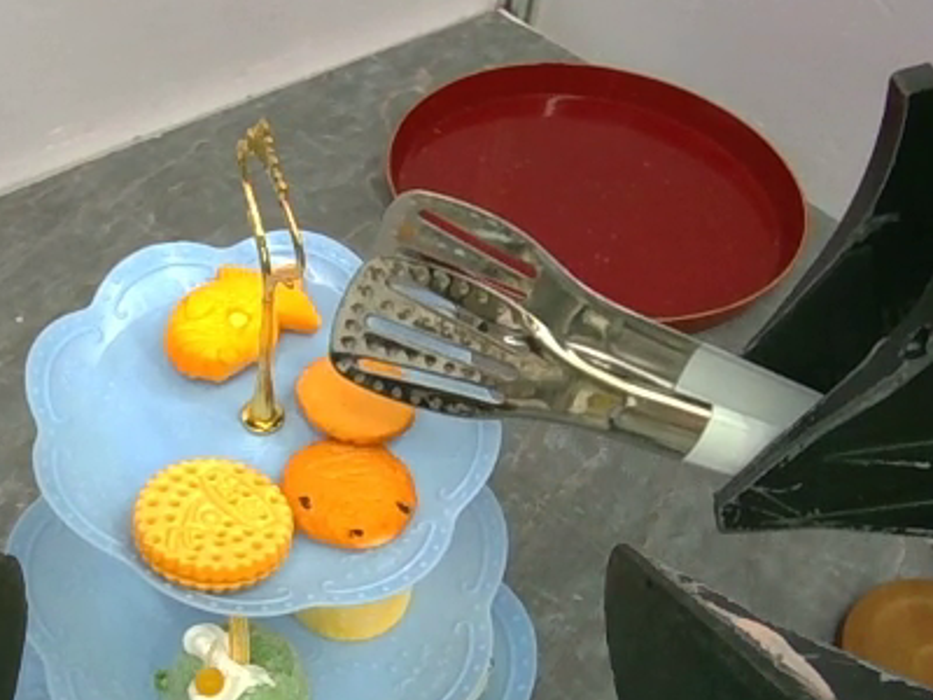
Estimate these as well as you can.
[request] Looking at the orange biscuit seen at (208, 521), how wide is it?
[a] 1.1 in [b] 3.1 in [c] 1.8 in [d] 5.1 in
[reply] c
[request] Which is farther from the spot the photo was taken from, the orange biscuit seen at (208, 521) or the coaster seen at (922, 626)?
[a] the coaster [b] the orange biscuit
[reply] a
